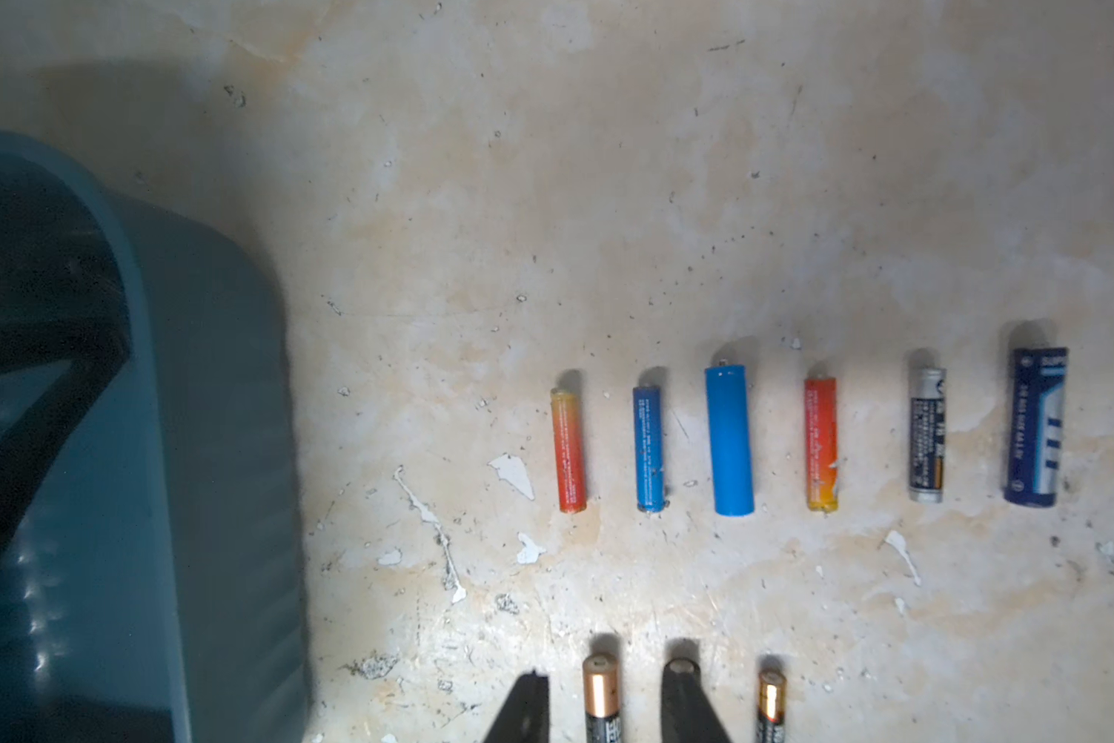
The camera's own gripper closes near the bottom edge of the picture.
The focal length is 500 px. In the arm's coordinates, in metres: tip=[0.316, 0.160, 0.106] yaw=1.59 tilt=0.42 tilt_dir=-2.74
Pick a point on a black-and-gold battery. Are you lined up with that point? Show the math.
Black-and-gold battery: at (599, 666)
Going straight down, the gripper lands at: (624, 541)
Offset right in the image ≈ -0.008 m
Offset up in the image ≈ -0.043 m
Image right, in the arm's axes = (cos(yaw), sin(yaw)) = (cos(1.59), sin(1.59)) = (-0.019, 1.000)
Image up, in the arm's axes = (-sin(yaw), cos(yaw)) = (-1.000, -0.019)
Move = offset right * image right + offset up * image up = -0.008 * (-0.019, 1.000) + (-0.043) * (-1.000, -0.019) = (0.043, -0.007) m
Target = tip + move = (0.316, 0.160) + (0.043, -0.007) = (0.359, 0.153) m
Distance to move = sqrt(0.043^2 + (-0.007)^2) = 0.044 m
Lined up (within 0.02 m)? 0.044 >= 0.02, so no
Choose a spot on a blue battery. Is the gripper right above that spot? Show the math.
Blue battery: at (1039, 364)
Going straight down, the gripper lands at: (624, 541)
Offset right in the image ≈ 0.129 m
Offset up in the image ≈ 0.063 m
Image right, in the arm's axes = (cos(yaw), sin(yaw)) = (cos(1.59), sin(1.59)) = (-0.019, 1.000)
Image up, in the arm's axes = (-sin(yaw), cos(yaw)) = (-1.000, -0.019)
Move = offset right * image right + offset up * image up = 0.129 * (-0.019, 1.000) + 0.063 * (-1.000, -0.019) = (-0.065, 0.128) m
Target = tip + move = (0.316, 0.160) + (-0.065, 0.128) = (0.251, 0.288) m
Distance to move = sqrt((-0.065)^2 + 0.128^2) = 0.144 m
Lined up (within 0.02 m)? 0.144 >= 0.02, so no
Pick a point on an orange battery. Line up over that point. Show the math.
Orange battery: at (822, 426)
Going straight down, the gripper lands at: (624, 541)
Offset right in the image ≈ 0.067 m
Offset up in the image ≈ 0.044 m
Image right, in the arm's axes = (cos(yaw), sin(yaw)) = (cos(1.59), sin(1.59)) = (-0.019, 1.000)
Image up, in the arm's axes = (-sin(yaw), cos(yaw)) = (-1.000, -0.019)
Move = offset right * image right + offset up * image up = 0.067 * (-0.019, 1.000) + 0.044 * (-1.000, -0.019) = (-0.045, 0.066) m
Target = tip + move = (0.316, 0.160) + (-0.045, 0.066) = (0.271, 0.226) m
Distance to move = sqrt((-0.045)^2 + 0.066^2) = 0.080 m
Lined up before the move (within 0.02 m)? 0.080 >= 0.02, so no
